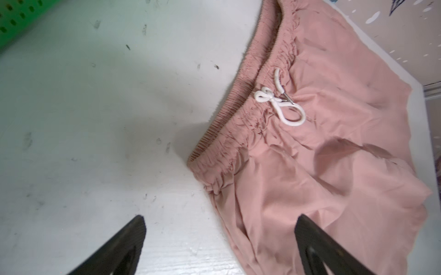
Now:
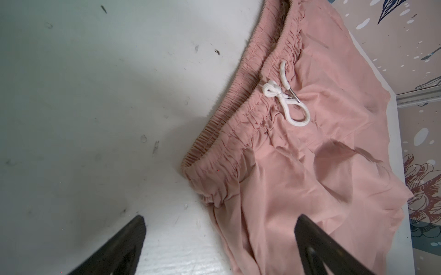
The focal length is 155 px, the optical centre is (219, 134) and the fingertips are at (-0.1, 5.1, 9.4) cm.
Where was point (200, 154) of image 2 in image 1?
[201, 152]
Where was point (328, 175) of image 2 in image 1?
[327, 170]
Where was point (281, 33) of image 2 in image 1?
[274, 43]
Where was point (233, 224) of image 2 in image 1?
[228, 207]
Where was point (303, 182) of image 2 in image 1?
[295, 175]
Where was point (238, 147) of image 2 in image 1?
[234, 146]
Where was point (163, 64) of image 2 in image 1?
[172, 82]
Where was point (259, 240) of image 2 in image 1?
[253, 222]
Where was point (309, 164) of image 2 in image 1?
[306, 160]
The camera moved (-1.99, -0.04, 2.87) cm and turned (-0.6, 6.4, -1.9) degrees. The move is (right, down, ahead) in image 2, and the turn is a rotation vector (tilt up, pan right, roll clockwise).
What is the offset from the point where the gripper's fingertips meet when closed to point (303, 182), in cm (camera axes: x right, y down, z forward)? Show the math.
Match in image 1: (295, 175)
Lens distortion: small
Without the rotation = (295, 175) rotated by (0.6, -6.4, 1.9) degrees = (273, 174)
Shift in x = 273 - 303 = -30 px
Pixels from centre = 273 - 219 = 54 px
Depth = (focal length * move right - pixels from centre * move ahead) / shift = (155 * (-1.99) - 54 * 2.87) / (-30) = (-308.45 - 154.98) / (-30) = -463.43 / (-30) = 15.4 cm
Right of the camera ≈ 8.4 cm
Down from the camera ≈ 4.5 cm
Offset = (right, down, depth) - fingertips = (8.4, 4.5, 15.4) - (-0.1, 5.1, 9.4) = (8.5, -0.6, 6.0) cm
Between the fingers? no
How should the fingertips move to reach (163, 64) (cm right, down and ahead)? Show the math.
Match in image 1: (172, 82)
Lens distortion: small
Without the rotation = (172, 82) rotated by (0.6, -6.4, 1.9) degrees = (154, 76)
Shift in y = 76 - 64 = 12 px
Pixels from centre = 76 - 134 = -58 px
Depth = (focal length * move down - pixels from centre * move ahead) / shift = (155 * (-0.04) - (-58) * 2.87) / 12 = (-6.2 - (-166.46)) / 12 = 160.26 / 12 = 13.4 cm
Right of the camera ≈ -4.8 cm
Down from the camera ≈ -5.6 cm
Offset = (right, down, depth) - fingertips = (-4.8, -5.6, 13.4) - (-0.1, 5.1, 9.4) = (-4.7, -10.7, 4.0) cm
Between the fingers? no
